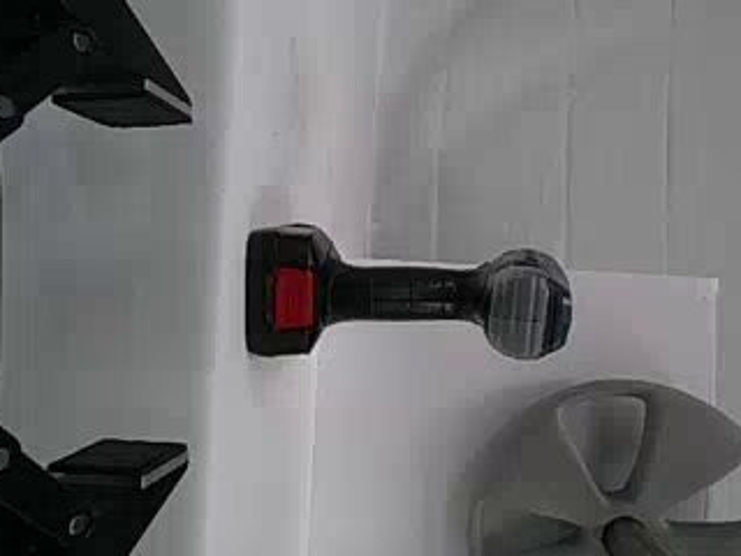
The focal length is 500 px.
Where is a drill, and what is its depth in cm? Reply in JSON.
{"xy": [404, 293], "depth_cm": 25.1}
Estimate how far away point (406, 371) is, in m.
0.50
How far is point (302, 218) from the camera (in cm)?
37.4
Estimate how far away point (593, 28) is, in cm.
112.7
